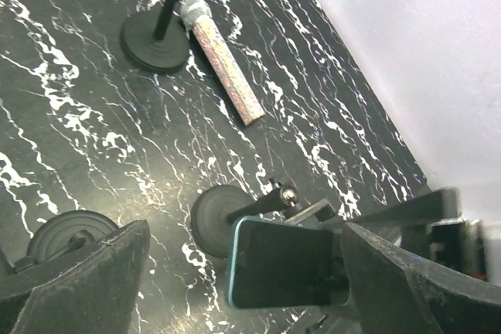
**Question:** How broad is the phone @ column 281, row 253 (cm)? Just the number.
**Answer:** 6.5

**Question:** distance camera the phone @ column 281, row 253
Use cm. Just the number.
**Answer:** 26.9

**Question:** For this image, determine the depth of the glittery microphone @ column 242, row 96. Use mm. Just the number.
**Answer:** 557

